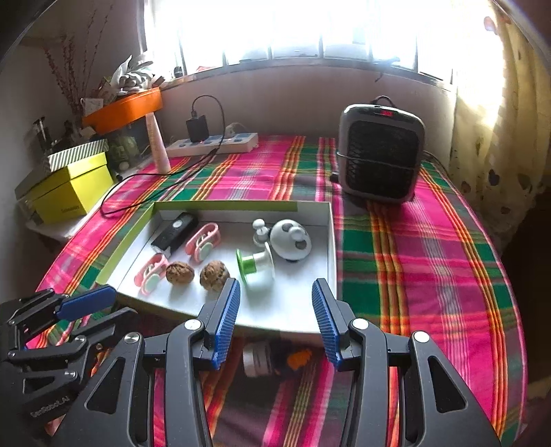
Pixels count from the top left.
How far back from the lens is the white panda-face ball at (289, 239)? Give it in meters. 0.211
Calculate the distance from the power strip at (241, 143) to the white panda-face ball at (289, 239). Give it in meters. 0.315
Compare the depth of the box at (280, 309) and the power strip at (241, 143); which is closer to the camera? box
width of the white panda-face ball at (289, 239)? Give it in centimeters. 4.5
